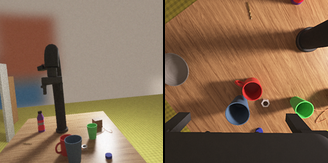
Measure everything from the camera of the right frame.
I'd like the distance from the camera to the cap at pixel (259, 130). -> about 48.0 centimetres
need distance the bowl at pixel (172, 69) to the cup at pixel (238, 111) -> about 32.4 centimetres
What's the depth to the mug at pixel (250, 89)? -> about 45.4 centimetres
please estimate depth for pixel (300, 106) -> about 44.4 centimetres
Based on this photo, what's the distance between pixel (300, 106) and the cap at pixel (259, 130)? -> about 20.6 centimetres
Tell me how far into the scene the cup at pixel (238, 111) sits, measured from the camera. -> about 44.4 centimetres
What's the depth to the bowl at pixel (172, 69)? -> about 45.1 centimetres
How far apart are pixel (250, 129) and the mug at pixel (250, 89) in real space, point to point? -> about 19.4 centimetres
